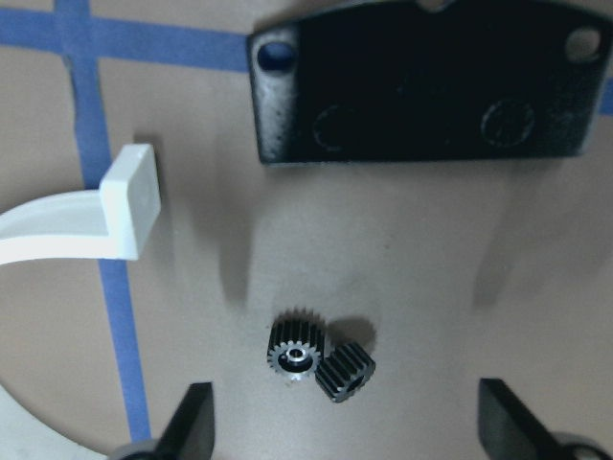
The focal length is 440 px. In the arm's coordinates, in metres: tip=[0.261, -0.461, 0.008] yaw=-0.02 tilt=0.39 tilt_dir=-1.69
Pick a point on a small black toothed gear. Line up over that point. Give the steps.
Small black toothed gear: pixel (298, 354)
Going straight down, the gripper lands at: (343, 385)
Gap right in the image ≈ -0.016 m
Gap up in the image ≈ 0.006 m
Image right, in the arm's axes = (cos(yaw), sin(yaw)) = (cos(-0.02), sin(-0.02)) = (1.000, -0.020)
Image up, in the arm's axes = (-sin(yaw), cos(yaw)) = (0.020, 1.000)
Move = gap right × image right + gap up × image up = -0.016 × (1.000, -0.020) + 0.006 × (0.020, 1.000) = (-0.016, 0.006) m
New position = tip + move = (0.261, -0.461) + (-0.016, 0.006) = (0.245, -0.455) m
Length of the move = √((-0.016)² + 0.006²) = 0.017 m
Lined up already (within 0.02 m)? 0.017 < 0.02, so yes
